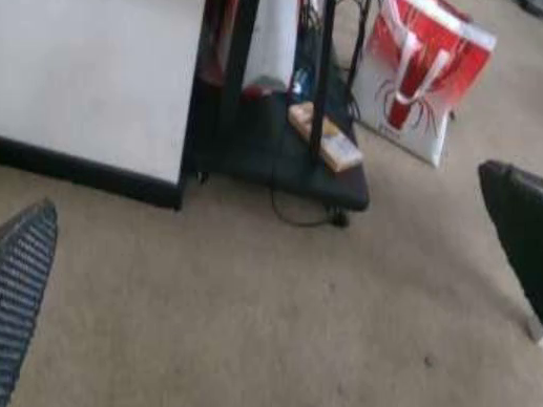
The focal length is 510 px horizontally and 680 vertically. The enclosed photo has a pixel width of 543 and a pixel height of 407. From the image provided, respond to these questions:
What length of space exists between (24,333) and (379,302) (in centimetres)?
101.8

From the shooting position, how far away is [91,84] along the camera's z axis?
36.04 inches

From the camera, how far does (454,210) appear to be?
137.9 centimetres

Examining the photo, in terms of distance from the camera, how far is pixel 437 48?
1.357m

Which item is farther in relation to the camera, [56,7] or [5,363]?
[56,7]

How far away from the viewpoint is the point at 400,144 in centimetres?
149.5

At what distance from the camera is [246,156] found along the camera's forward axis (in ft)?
3.666

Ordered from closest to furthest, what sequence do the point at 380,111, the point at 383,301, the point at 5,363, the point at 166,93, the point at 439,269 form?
the point at 5,363, the point at 166,93, the point at 383,301, the point at 439,269, the point at 380,111

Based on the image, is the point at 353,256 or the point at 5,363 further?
the point at 353,256

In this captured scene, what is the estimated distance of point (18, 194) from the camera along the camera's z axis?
94.7cm

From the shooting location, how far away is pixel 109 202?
1.012 metres

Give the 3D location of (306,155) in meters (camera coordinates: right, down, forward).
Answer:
(0.079, -0.082, 1.183)

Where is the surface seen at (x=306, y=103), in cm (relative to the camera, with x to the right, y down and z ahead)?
(8.8, -18.9, 129.8)

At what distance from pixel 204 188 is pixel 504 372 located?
0.660 m

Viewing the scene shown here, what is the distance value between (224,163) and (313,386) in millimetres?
390

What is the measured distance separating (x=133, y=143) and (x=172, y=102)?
10.7 centimetres

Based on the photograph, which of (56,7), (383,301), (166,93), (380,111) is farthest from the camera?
(380,111)

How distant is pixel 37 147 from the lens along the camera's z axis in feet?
3.193

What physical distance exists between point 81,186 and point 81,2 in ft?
0.981

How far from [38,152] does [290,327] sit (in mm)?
551

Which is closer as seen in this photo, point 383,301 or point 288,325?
point 288,325

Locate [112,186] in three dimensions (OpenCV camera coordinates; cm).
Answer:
(-32.2, -2.5, 102.0)

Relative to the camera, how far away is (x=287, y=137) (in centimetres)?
120.9
